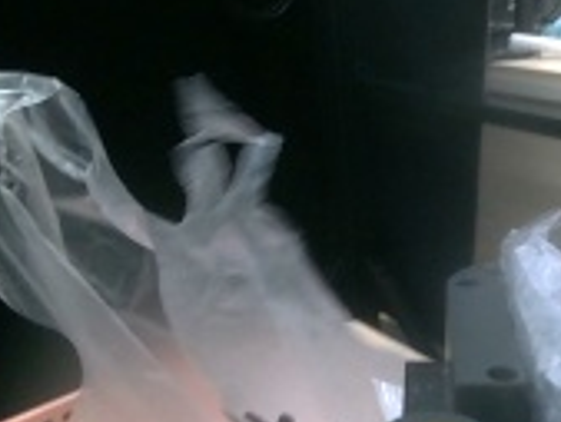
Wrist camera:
Of the spot at (433, 71) and the spot at (552, 380), the one in front from the camera's view is the spot at (552, 380).
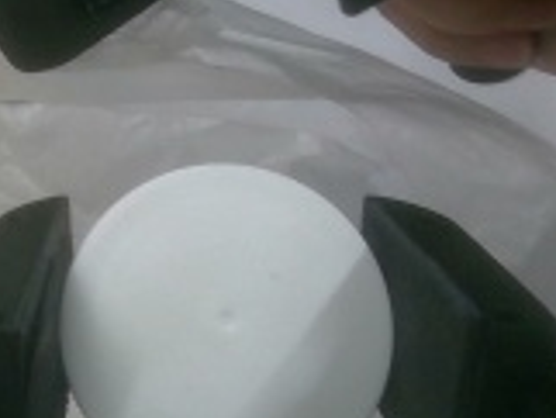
Of the spot at (485, 70) and the spot at (181, 405), the one in front from the camera's view is the spot at (181, 405).
